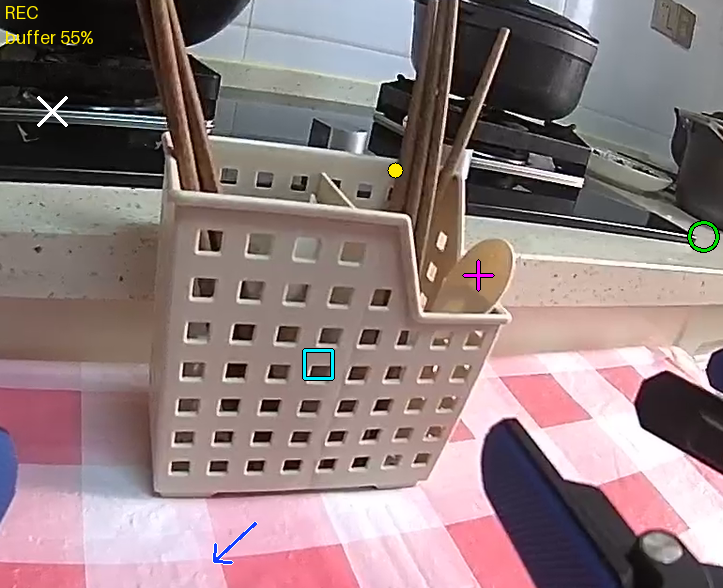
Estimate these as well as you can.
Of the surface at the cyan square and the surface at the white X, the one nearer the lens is the surface at the cyan square.
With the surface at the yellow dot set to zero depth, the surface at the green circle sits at 39.4 cm.
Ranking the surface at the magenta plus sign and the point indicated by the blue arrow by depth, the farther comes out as the surface at the magenta plus sign.
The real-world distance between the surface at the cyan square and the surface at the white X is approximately 34.1 cm.
